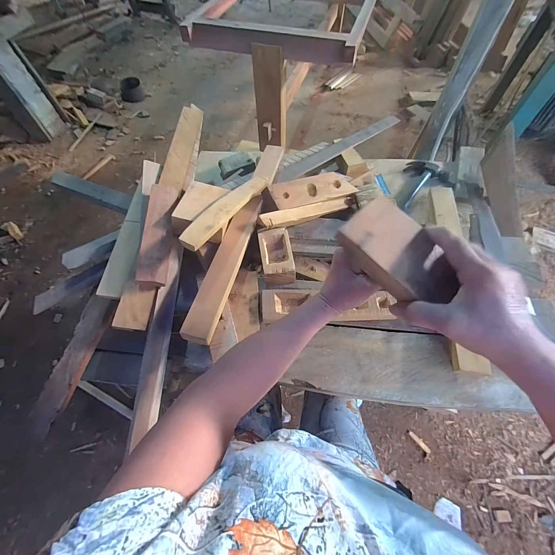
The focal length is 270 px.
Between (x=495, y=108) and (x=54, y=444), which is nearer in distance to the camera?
(x=54, y=444)

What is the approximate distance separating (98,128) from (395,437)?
2.926m

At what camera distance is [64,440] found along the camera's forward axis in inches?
40.84

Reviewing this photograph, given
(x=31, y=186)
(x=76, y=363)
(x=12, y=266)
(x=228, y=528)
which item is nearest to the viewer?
(x=228, y=528)

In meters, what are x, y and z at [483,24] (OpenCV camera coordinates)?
(0.728, -0.896, 0.941)

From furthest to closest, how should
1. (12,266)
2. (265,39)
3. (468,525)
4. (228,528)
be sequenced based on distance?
1. (12,266)
2. (265,39)
3. (468,525)
4. (228,528)

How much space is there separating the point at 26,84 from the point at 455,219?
287.9 centimetres

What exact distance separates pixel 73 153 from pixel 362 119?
2.280 metres

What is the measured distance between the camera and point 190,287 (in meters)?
0.581

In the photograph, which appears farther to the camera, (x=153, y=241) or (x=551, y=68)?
(x=551, y=68)

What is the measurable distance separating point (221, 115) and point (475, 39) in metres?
1.829

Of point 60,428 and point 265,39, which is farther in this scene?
point 265,39

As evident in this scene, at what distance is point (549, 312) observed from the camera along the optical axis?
53.0cm

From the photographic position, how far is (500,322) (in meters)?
0.224

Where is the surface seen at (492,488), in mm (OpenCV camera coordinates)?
(765, 750, 944)

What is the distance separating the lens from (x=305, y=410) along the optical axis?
570mm

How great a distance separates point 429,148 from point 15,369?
214.3 centimetres

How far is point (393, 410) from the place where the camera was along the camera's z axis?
1.058 metres

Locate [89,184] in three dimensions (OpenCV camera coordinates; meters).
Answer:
(-0.563, -0.279, 0.795)

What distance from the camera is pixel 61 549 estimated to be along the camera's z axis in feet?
0.466

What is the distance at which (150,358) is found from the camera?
48.1 cm

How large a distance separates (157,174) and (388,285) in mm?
585

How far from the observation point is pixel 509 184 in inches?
26.22
